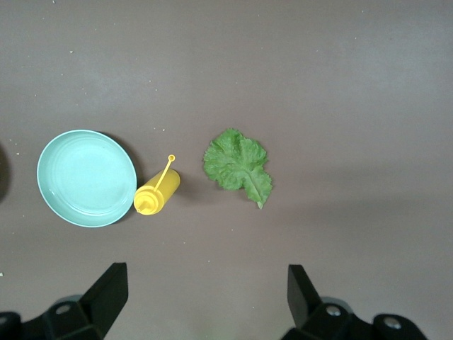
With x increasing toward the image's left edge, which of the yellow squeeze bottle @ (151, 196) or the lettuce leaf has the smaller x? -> the lettuce leaf
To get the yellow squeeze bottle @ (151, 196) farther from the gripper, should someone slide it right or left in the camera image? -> left
